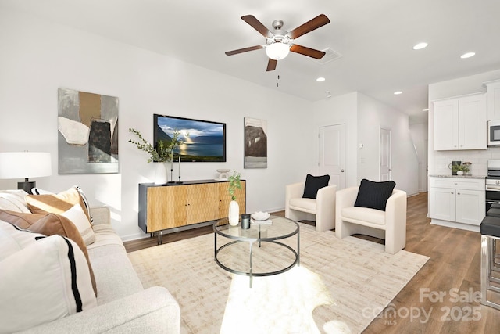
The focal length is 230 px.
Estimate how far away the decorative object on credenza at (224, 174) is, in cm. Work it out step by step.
Edge pixels: (216, 170), (231, 170)
Actual size ≈ 26.1 cm
Size in the image = 231 − 216 = 15 px
Distance from the camera = focal length × actual size / size in the image = 230 × 26.1 / 15 = 400.2 cm
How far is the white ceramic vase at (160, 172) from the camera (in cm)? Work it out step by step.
Edge pixels: (160, 162), (160, 184)
Actual size ≈ 31.7 cm
Size in the image = 184 − 162 = 22 px
Distance from the camera = focal length × actual size / size in the image = 230 × 31.7 / 22 = 331.4 cm
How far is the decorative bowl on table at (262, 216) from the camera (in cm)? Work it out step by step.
Edge pixels: (251, 215), (270, 215)
Actual size ≈ 21.9 cm
Size in the image = 270 − 251 = 19 px
Distance from the camera = focal length × actual size / size in the image = 230 × 21.9 / 19 = 265.1 cm
